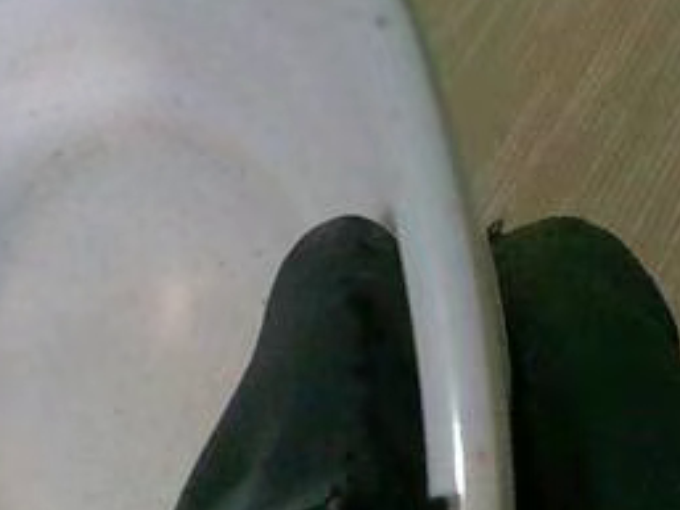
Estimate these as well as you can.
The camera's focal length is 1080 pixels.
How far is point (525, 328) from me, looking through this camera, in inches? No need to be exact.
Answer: 3 inches
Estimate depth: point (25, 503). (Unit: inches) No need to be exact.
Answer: 6 inches
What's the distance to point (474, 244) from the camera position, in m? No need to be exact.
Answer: 0.06 meters
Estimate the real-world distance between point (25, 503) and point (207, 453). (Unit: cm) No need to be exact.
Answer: 8 centimeters
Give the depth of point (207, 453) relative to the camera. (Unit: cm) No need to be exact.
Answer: 7 centimeters
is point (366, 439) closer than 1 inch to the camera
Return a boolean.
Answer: false
